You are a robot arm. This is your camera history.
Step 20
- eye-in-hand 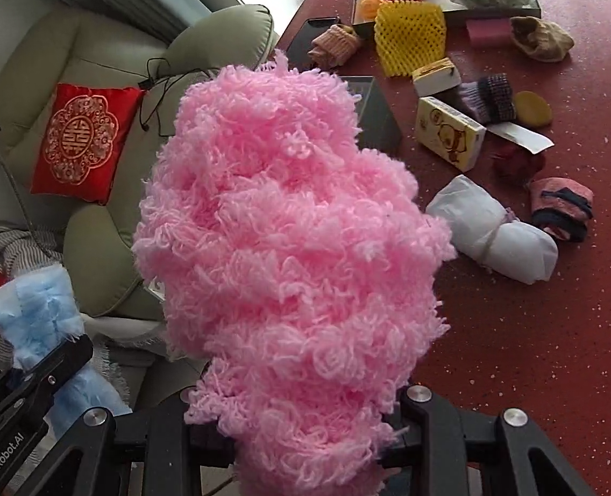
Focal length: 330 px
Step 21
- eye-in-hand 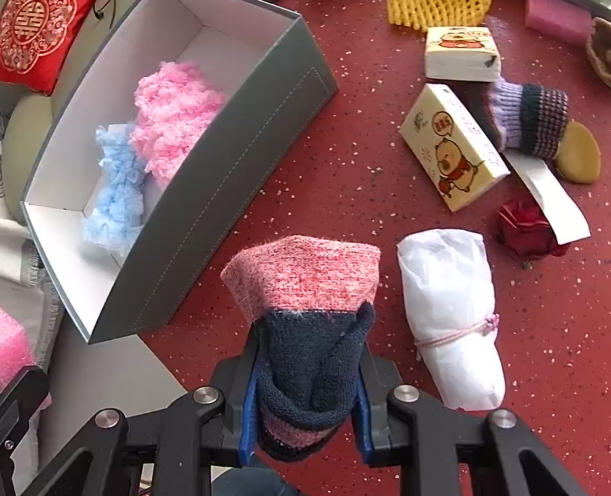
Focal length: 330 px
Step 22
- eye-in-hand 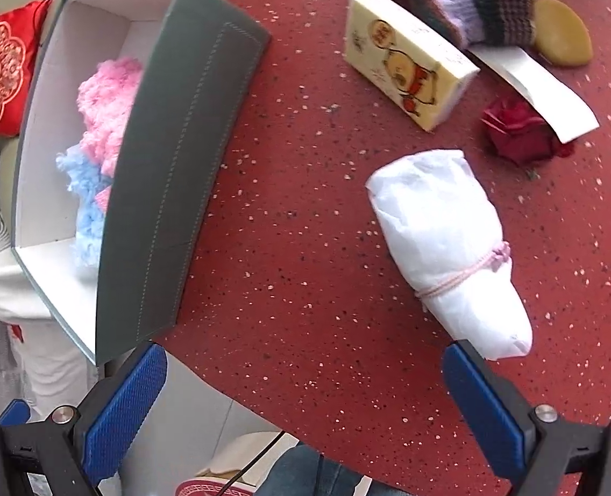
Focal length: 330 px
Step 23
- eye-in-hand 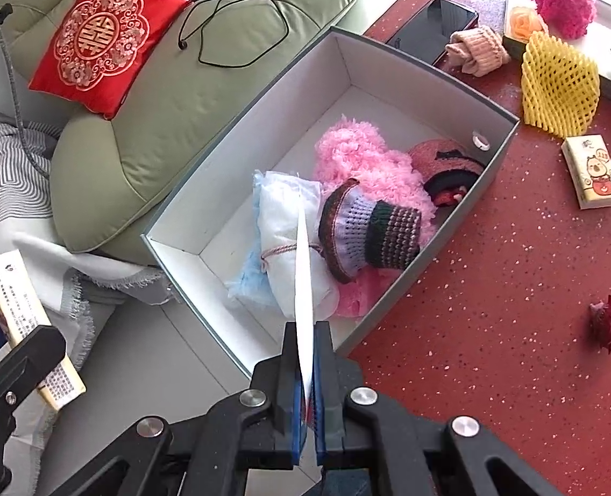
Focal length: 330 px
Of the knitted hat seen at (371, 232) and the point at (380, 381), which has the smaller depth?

knitted hat seen at (371, 232)

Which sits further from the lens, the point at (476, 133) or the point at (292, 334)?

point at (476, 133)

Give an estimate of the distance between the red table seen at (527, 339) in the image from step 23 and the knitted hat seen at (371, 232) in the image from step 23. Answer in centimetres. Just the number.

19.0

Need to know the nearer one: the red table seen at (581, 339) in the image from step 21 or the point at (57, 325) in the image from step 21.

red table seen at (581, 339) in the image from step 21

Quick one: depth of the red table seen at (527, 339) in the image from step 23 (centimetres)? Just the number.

24.9

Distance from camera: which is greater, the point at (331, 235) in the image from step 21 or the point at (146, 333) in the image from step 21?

point at (146, 333) in the image from step 21

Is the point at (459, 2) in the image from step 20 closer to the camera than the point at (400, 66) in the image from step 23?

nope

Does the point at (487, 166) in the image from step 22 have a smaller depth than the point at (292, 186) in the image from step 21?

yep

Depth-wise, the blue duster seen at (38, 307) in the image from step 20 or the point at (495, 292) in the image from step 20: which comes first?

blue duster seen at (38, 307) in the image from step 20

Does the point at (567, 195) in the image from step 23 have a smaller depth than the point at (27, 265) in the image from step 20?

yep

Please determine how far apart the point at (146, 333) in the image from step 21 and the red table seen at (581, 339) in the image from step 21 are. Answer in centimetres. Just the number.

40.8

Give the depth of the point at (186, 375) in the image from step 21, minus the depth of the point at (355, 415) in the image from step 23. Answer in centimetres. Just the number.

22.1

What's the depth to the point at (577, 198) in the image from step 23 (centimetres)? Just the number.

25.4

